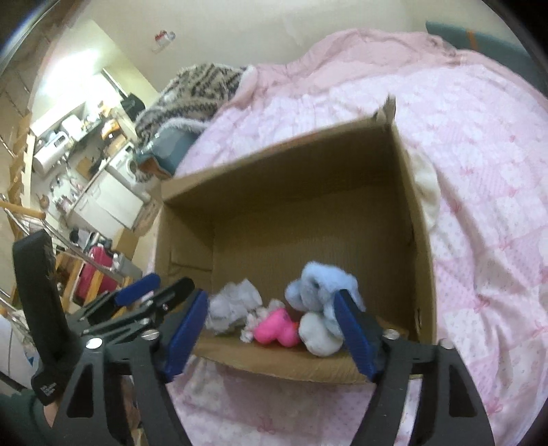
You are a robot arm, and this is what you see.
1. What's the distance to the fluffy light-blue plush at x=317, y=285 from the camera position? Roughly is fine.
0.16 metres.
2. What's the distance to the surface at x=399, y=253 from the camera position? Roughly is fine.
0.19 metres.
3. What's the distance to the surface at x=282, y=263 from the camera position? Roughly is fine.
0.26 metres.
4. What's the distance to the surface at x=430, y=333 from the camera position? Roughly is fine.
0.09 metres.
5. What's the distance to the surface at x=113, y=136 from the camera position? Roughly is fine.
2.11 metres.
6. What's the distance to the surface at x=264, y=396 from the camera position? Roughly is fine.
0.19 metres.
